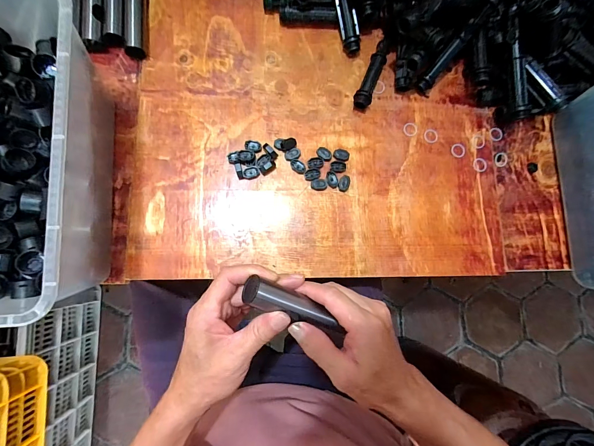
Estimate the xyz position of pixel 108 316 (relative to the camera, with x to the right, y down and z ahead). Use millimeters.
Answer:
(-603, 299, 962)

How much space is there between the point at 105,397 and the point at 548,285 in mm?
1528

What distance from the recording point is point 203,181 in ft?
1.302

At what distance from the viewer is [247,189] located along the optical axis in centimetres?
40.1

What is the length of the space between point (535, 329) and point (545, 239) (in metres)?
0.876

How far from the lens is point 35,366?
0.630 metres

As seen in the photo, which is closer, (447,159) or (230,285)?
(230,285)

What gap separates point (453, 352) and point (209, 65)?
1.124 metres

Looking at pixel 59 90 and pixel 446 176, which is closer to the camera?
pixel 59 90

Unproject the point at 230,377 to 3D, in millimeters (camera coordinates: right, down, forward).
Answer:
(-55, 129, 251)

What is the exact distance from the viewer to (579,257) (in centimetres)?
40.8

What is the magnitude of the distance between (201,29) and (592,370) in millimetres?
1517

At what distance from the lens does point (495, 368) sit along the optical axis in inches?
40.19

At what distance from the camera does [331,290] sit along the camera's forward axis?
0.891 feet

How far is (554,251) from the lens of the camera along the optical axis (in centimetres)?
42.4

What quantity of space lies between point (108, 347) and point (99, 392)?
0.419 ft

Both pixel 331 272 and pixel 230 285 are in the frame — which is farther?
pixel 331 272

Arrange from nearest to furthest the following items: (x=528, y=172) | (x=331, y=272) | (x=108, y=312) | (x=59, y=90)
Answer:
(x=59, y=90) → (x=331, y=272) → (x=528, y=172) → (x=108, y=312)

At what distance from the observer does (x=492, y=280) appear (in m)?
1.071

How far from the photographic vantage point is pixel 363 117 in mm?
428

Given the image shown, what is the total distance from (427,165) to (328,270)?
0.204 m

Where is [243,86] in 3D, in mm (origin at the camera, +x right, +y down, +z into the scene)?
(-74, -191, 421)

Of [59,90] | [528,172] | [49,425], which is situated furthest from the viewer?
[49,425]
